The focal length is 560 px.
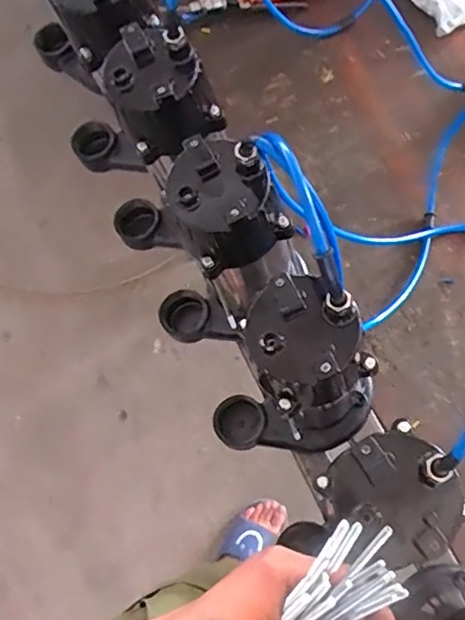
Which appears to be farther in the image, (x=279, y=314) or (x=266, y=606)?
(x=279, y=314)

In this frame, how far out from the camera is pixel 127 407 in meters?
1.526

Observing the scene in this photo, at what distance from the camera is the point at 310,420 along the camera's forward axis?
565 mm

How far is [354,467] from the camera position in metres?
0.361

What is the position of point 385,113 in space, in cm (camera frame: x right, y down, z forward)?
(20.8, -26.3, 74.5)

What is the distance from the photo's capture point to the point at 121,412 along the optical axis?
1.525m

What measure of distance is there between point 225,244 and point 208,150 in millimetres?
75

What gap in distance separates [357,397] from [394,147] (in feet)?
1.177

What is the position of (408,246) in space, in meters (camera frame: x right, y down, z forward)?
(0.215, -0.076, 0.659)

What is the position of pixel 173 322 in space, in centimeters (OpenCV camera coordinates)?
(-6.7, 1.7, 67.3)

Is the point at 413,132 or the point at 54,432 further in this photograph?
the point at 54,432

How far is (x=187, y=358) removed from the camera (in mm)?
1519

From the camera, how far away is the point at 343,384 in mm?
422

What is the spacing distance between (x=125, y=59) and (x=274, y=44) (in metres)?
0.350

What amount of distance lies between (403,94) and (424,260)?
0.256 m

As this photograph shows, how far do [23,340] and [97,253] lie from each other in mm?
401

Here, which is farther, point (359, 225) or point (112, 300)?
point (112, 300)

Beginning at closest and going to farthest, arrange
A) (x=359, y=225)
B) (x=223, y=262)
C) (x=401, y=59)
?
(x=223, y=262)
(x=359, y=225)
(x=401, y=59)

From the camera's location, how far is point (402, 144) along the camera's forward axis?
730 mm

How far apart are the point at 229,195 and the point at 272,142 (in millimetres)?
72

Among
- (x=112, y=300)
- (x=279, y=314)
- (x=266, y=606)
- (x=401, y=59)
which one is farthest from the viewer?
(x=112, y=300)

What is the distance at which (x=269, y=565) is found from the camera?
311 mm

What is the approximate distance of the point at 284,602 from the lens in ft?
0.979
